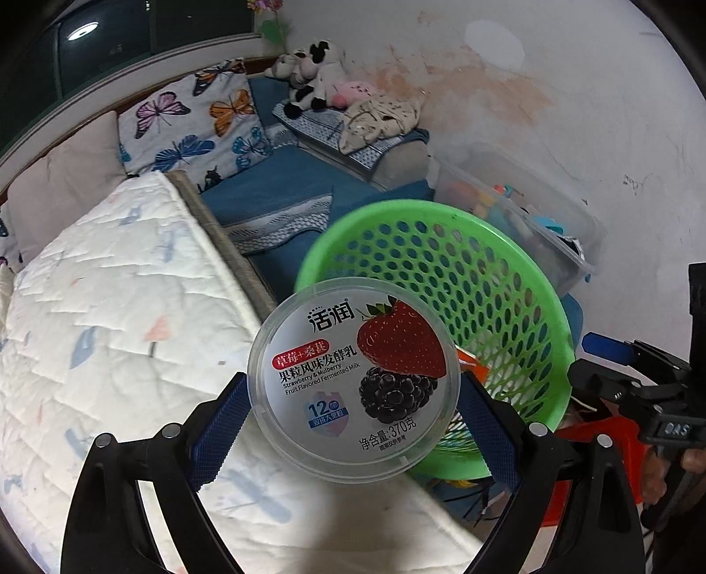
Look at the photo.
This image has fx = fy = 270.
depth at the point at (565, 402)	0.169 m
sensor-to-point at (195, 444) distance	0.062 m
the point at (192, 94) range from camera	0.632 m
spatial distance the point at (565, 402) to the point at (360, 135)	0.832 m
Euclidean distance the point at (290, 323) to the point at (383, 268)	0.235 m
